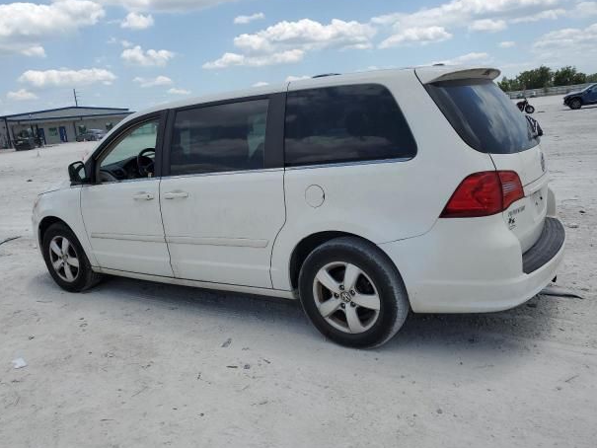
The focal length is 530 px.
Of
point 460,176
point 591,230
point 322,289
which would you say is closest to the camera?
point 460,176

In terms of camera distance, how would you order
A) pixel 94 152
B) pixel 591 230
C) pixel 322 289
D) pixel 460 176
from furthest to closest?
pixel 591 230 → pixel 94 152 → pixel 322 289 → pixel 460 176

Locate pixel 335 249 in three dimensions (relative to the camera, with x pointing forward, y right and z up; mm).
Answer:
(3480, 246, -165)

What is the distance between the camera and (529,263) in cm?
327

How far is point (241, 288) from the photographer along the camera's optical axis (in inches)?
162

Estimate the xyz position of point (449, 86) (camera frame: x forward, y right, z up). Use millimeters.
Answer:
(3363, 957, 873)

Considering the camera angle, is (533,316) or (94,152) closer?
(533,316)

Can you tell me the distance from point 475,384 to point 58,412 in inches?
97.2

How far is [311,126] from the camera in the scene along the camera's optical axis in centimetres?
365

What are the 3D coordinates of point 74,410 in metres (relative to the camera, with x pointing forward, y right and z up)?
(3.16, -1.34, -1.12)

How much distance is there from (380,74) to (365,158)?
564 mm

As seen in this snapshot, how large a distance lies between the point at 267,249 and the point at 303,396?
1.13m

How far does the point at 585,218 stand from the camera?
20.8ft

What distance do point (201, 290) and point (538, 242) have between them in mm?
3039

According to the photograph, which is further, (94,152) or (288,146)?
(94,152)

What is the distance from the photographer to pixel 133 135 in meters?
4.85

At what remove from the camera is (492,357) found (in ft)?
11.1

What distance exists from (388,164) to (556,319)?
175cm

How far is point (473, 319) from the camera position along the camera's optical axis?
3954 mm

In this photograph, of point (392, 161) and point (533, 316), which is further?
point (533, 316)

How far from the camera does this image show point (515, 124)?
3.64 metres

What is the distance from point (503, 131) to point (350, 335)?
166 cm

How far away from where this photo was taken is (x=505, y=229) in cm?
312
